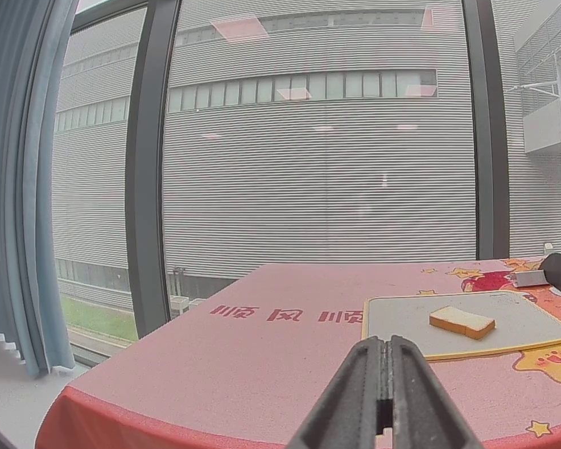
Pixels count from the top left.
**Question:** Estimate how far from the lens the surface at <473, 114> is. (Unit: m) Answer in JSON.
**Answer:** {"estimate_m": 0.951}

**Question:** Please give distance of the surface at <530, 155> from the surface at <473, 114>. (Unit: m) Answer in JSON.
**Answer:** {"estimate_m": 0.288}

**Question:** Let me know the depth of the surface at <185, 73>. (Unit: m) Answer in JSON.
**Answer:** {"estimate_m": 1.349}

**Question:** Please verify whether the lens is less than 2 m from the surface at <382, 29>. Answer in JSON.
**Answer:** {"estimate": true}

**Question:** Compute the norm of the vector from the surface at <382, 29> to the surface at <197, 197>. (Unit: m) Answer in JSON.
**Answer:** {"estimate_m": 1.087}

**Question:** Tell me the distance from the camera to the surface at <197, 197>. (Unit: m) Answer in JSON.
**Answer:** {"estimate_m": 1.370}

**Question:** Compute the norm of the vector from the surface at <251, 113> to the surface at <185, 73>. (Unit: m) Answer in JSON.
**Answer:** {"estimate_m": 0.429}

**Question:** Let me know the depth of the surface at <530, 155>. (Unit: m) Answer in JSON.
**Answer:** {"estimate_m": 0.833}

